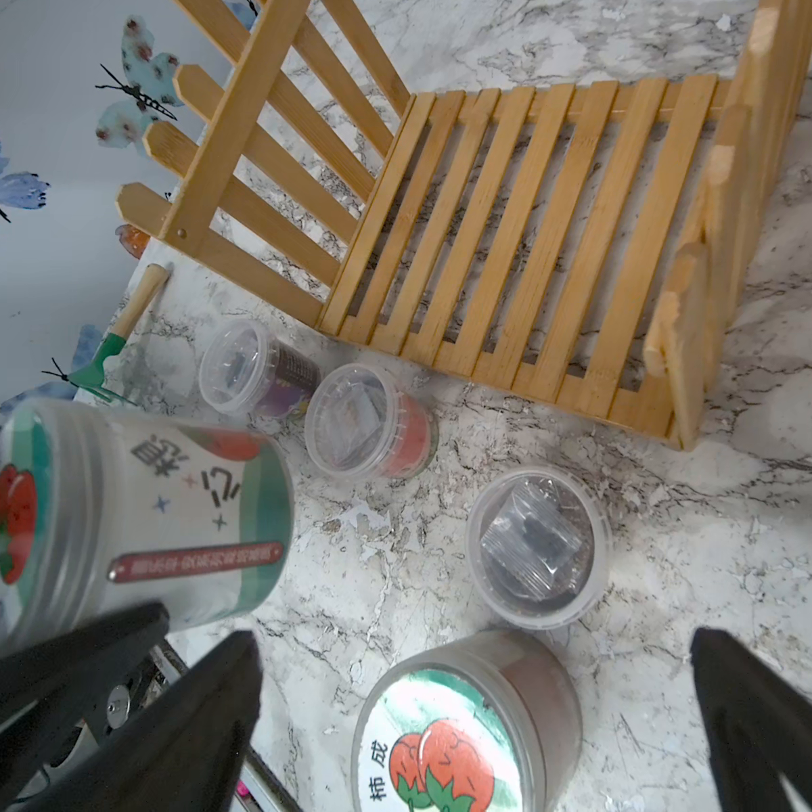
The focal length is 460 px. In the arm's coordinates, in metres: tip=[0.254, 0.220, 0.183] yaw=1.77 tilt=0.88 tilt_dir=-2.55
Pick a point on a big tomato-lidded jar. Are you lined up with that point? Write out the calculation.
Big tomato-lidded jar: at (122, 521)
Where the gripper would land if lowered vertically: (583, 614)
Offset right in the picture ≈ -0.113 m
Offset up in the picture ≈ 0.030 m
Picture right, in the arm's axes = (cos(yaw), sin(yaw)) = (cos(1.77), sin(1.77)) = (-0.198, 0.980)
Picture up, in the arm's axes = (-sin(yaw), cos(yaw)) = (-0.980, -0.198)
Move = offset right × picture right + offset up × picture up = -0.113 × (-0.198, 0.980) + 0.030 × (-0.980, -0.198) = (-0.007, -0.117) m
Target = tip + move = (0.254, 0.220) + (-0.007, -0.117) = (0.247, 0.103) m
Distance to move = √((-0.007)² + (-0.117)²) = 0.117 m
Lined up (within 0.02 m)? 0.117 ≥ 0.02, so no
